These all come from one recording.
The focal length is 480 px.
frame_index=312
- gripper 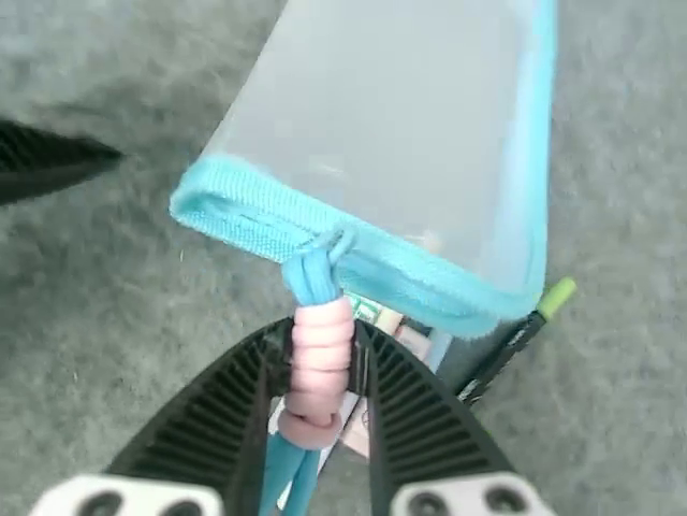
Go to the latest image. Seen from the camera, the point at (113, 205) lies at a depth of 21.3 cm.
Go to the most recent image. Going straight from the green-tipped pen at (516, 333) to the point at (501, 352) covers 1.3 cm.
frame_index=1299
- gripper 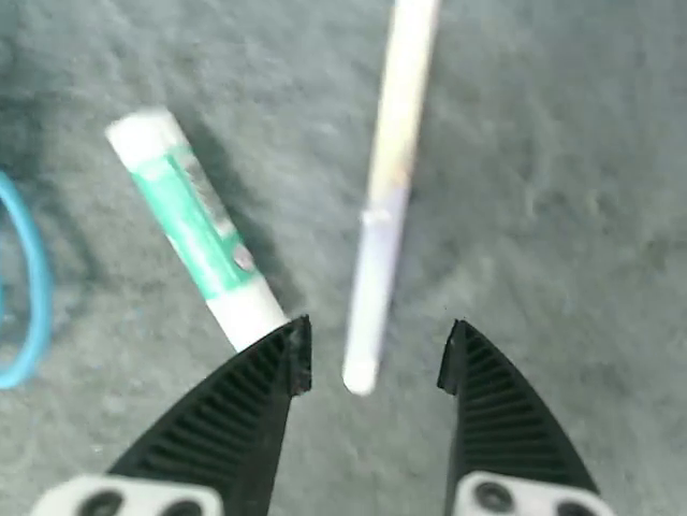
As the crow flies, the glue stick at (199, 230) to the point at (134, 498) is 9.1 cm.
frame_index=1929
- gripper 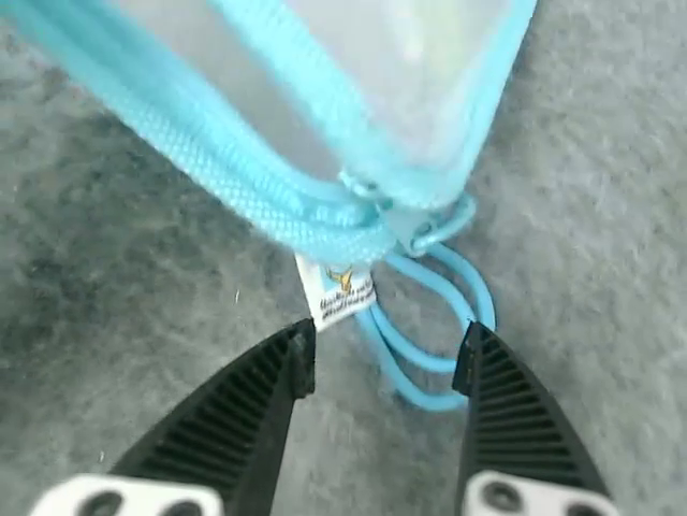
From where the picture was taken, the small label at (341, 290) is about 17.9 cm away.
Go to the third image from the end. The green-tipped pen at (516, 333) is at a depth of 24.5 cm.
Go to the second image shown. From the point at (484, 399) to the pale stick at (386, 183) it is 8.3 cm.
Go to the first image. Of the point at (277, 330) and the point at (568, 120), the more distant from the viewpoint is the point at (568, 120).
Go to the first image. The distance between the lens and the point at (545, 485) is 24.4 cm.
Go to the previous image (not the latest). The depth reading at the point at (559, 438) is 8.8 cm.
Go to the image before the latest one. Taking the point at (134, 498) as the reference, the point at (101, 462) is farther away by 11.7 cm.
